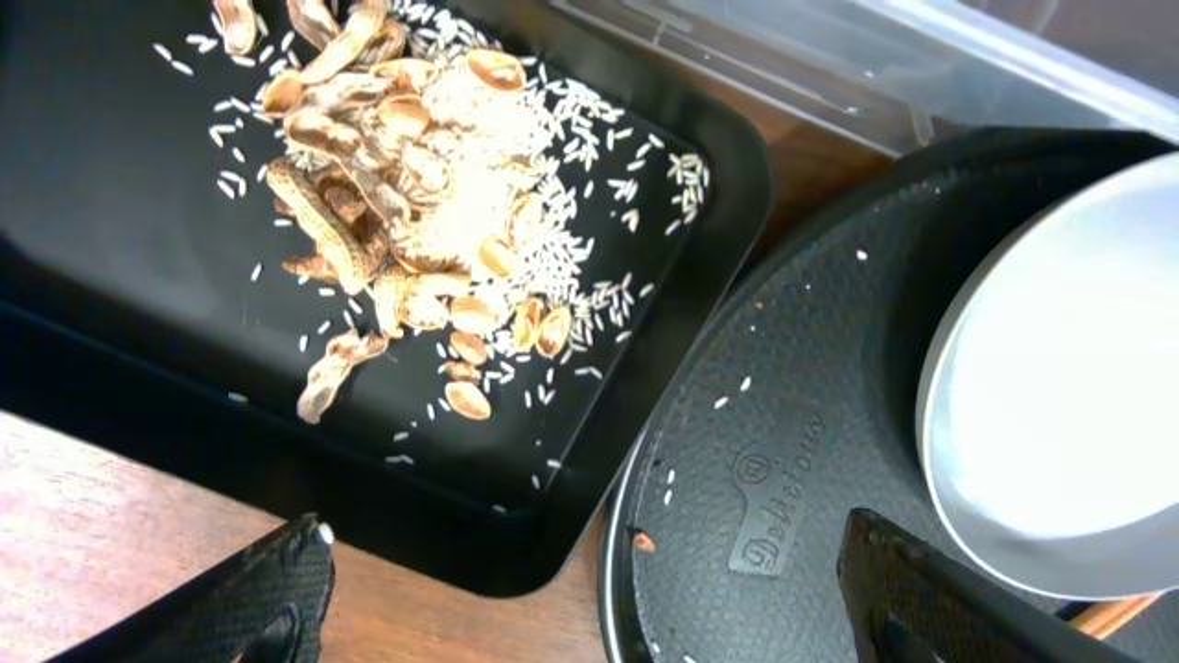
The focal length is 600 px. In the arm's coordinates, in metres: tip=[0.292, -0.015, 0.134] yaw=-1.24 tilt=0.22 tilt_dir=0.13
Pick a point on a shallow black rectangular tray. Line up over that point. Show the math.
Shallow black rectangular tray: at (111, 277)
Spot straight below the gripper: (572, 333)
Error right in the picture ≈ -0.168 m
Error up in the picture ≈ 0.023 m
Picture right, in the arm's axes = (cos(yaw), sin(yaw)) = (cos(-1.24), sin(-1.24)) = (0.325, -0.946)
Picture up, in the arm's axes = (-sin(yaw), cos(yaw)) = (0.946, 0.325)
Move = error right × picture right + error up × picture up = -0.168 × (0.325, -0.946) + 0.023 × (0.946, 0.325) = (-0.033, 0.166) m
New position = tip + move = (0.292, -0.015) + (-0.033, 0.166) = (0.259, 0.151) m
Length of the move = √((-0.033)² + 0.166²) = 0.169 m
Lined up to begin with (within 0.02 m)? 0.169 ≥ 0.02, so no
